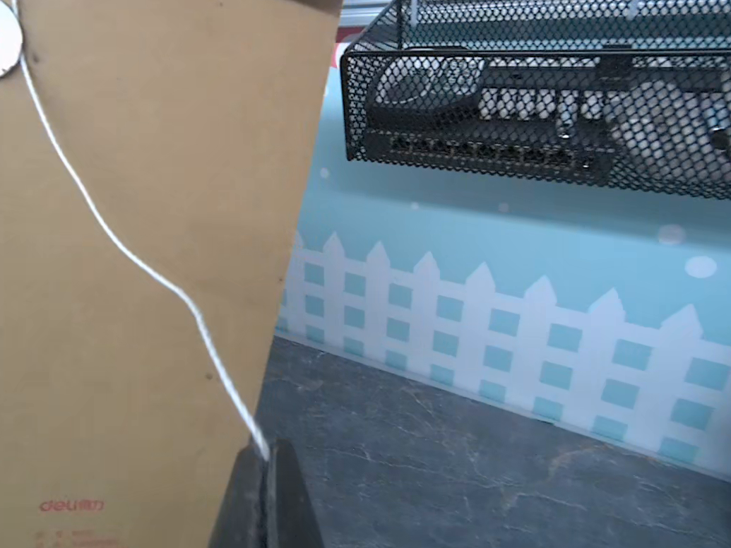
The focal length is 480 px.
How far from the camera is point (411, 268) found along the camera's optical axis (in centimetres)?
61.9

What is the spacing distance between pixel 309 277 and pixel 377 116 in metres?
0.350

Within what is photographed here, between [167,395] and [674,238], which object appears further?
[674,238]

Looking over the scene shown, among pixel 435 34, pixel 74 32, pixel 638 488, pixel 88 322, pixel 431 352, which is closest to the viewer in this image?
pixel 74 32

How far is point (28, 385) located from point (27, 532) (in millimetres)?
61

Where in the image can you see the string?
(192, 305)

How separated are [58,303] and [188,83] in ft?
0.288

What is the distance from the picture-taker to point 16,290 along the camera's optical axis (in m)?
0.146

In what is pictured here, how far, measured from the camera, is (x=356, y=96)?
351mm

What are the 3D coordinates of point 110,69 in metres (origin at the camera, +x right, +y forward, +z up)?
(-0.084, 0.136, 0.063)

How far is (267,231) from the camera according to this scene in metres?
0.182

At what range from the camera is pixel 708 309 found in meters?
0.535

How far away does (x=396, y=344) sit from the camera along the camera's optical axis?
2.227ft

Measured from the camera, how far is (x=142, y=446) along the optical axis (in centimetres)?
18.9

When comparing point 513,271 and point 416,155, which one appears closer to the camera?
point 416,155

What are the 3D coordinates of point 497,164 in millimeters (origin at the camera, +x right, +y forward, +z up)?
(87, 351, 73)

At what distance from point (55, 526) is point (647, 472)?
0.566 meters

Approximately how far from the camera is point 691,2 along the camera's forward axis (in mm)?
392
